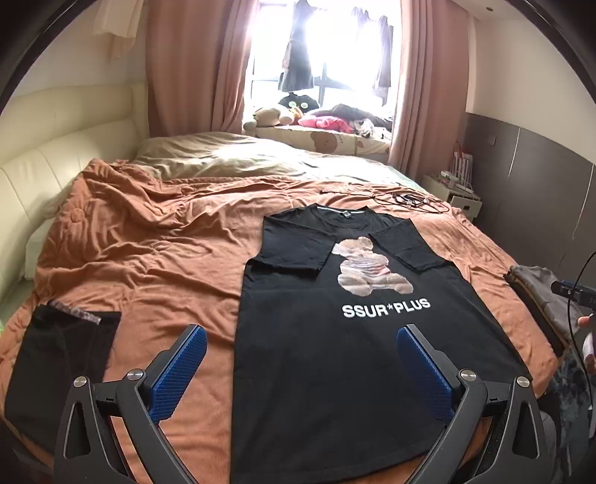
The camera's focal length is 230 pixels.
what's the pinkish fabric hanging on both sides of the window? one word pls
Curtains
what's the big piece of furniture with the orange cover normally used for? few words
sleeping and resting
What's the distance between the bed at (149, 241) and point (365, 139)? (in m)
1.622
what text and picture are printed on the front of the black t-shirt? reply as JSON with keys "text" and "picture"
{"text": "SSUR*PLUS", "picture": "teddy bear"}
